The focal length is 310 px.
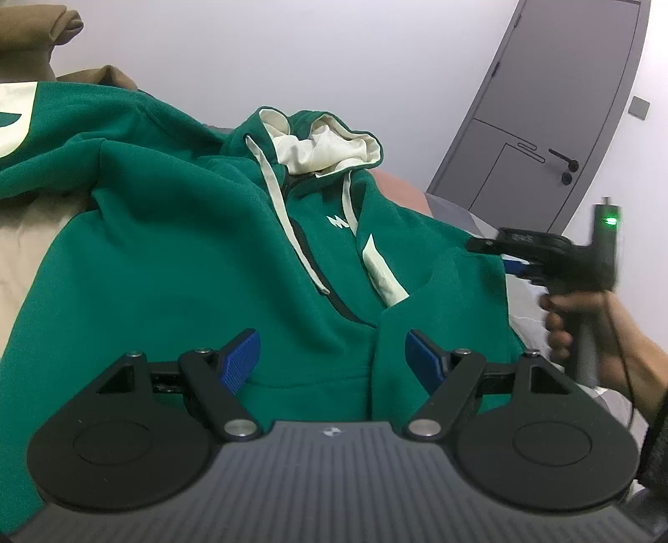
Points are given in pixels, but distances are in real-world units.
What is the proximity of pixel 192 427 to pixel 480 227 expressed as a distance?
81.1 cm

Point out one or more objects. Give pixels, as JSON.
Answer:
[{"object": "bed", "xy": [25, 233]}]

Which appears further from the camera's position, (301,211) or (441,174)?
(441,174)

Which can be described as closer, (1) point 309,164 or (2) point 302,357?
(2) point 302,357

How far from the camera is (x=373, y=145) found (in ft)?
1.851

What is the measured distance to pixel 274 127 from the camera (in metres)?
0.505

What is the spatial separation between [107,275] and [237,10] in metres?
1.482

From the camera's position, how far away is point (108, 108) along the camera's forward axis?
241mm

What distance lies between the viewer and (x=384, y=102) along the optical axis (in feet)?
4.761

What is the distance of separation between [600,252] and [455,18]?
1.676 m

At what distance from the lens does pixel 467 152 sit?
1.543m

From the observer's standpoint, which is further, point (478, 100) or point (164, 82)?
point (478, 100)

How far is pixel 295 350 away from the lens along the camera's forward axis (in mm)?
215

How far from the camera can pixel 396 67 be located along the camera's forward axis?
4.376 ft

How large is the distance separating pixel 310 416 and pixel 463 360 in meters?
0.125

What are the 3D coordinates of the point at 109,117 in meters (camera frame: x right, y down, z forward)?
(-0.256, -0.170, 0.246)

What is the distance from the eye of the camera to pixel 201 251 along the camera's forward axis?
228 mm

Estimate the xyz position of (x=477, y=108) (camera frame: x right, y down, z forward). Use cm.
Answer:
(80.5, -92.1, 147.6)
